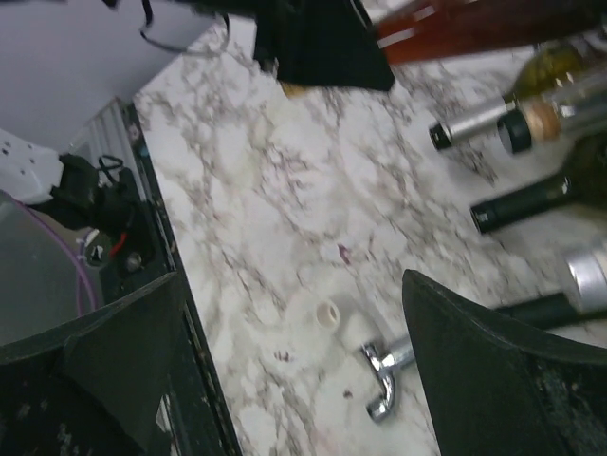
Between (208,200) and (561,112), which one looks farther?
(208,200)

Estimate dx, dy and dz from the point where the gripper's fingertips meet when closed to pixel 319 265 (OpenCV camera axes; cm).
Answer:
(2.1, 2.1, 28.3)

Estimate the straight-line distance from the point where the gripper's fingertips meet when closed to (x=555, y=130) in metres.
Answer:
0.180

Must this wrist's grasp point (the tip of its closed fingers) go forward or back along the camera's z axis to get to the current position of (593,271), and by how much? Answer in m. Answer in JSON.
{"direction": "forward", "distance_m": 0.032}

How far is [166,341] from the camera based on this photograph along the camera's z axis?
0.419 ft

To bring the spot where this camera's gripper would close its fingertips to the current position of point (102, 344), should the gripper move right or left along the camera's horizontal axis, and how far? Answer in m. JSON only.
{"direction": "left", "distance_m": 0.044}

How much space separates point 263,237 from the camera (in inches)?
18.87

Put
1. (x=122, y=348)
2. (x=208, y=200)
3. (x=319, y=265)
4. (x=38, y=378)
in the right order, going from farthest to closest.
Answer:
(x=208, y=200) → (x=319, y=265) → (x=122, y=348) → (x=38, y=378)

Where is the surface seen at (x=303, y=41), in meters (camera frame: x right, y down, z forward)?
(-0.002, -0.118, 0.231)

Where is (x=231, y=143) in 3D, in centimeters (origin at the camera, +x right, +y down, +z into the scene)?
(-11.2, -13.0, 55.8)

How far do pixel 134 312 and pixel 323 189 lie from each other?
0.370 metres

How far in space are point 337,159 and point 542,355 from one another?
419 millimetres

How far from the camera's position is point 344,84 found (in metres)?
0.261

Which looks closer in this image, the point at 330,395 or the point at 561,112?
the point at 561,112

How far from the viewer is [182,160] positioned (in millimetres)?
596

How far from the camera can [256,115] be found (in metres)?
0.554

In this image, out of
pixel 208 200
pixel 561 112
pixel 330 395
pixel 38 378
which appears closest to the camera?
pixel 38 378

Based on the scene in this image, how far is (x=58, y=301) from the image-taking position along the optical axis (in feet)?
2.038

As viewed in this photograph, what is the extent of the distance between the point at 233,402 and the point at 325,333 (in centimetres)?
13.7

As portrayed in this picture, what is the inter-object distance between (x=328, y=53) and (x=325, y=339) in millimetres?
282

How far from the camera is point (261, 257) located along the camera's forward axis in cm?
47.1

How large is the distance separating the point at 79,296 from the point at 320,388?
44.3 cm

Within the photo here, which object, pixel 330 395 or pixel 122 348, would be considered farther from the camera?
pixel 330 395

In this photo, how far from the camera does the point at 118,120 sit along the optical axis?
2.353 feet

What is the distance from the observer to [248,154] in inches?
21.06

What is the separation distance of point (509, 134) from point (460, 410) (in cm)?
18.2

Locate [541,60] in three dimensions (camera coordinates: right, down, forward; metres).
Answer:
(0.205, -0.149, 0.321)
